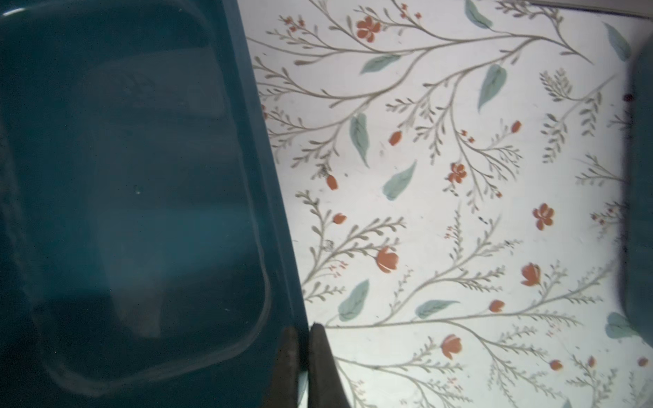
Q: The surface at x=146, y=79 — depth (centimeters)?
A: 12.4 centimeters.
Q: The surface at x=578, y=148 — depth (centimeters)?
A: 17.6 centimeters.
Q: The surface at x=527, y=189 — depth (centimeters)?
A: 17.2 centimeters.
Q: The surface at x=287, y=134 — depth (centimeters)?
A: 15.2 centimeters.
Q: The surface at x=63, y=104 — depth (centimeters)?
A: 11.6 centimeters.
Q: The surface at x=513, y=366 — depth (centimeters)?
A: 17.5 centimeters.
